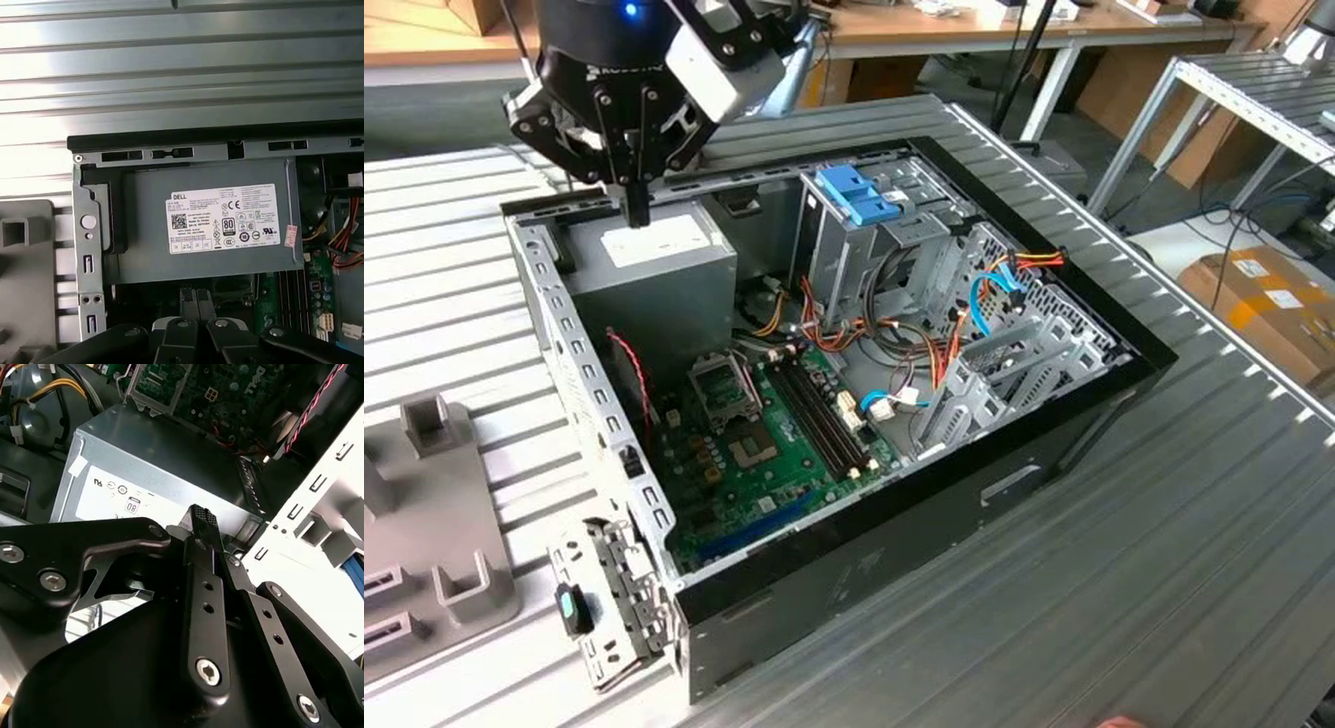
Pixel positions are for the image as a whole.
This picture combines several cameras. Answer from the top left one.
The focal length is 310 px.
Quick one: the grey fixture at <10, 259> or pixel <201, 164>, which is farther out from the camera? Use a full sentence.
Between pixel <201, 164> and the grey fixture at <10, 259>, the more distant from the lens is the grey fixture at <10, 259>.
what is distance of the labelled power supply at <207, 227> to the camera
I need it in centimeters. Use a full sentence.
From the lens, the labelled power supply at <207, 227> is about 21.6 centimeters away.
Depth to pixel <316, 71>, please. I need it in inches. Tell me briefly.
Measured from the camera, pixel <316, 71> is 15.4 inches away.
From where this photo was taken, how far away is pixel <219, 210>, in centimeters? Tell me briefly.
Measured from the camera, pixel <219, 210> is 21.7 centimeters away.
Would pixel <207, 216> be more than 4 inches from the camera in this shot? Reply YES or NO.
YES.
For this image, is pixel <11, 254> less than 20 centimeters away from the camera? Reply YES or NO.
NO.
